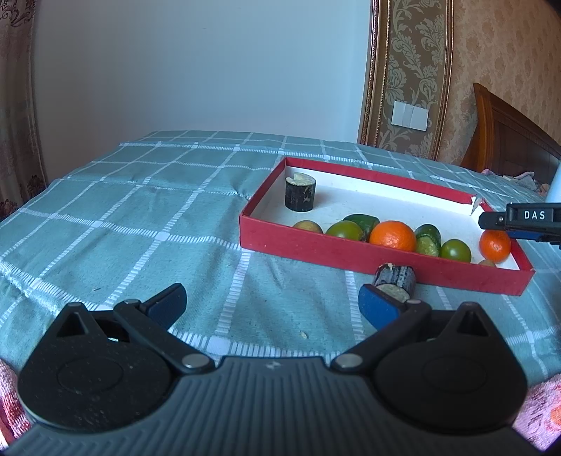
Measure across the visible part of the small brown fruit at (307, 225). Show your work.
True size: about 2.2 cm
Edge pixels: (296, 223), (320, 228)
Apparent size = sqrt((320 - 296)^2 + (228 - 223)^2) = 25 px
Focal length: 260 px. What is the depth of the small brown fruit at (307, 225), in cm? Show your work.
Depth = focal length * true size / apparent size = 260 * 2.2 / 25 = 22.9 cm
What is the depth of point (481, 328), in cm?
6.5
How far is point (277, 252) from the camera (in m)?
0.23
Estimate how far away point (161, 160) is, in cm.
43.8
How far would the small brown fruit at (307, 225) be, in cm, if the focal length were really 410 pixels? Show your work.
Depth = focal length * true size / apparent size = 410 * 2.2 / 25 = 36.1 cm
